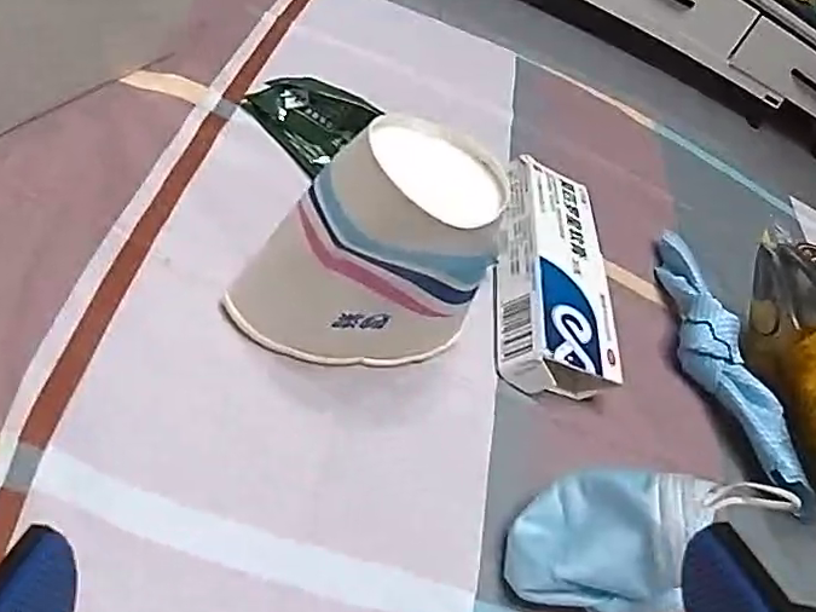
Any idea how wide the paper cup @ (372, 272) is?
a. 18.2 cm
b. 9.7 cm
b
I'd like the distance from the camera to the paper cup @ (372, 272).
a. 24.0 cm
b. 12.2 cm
a
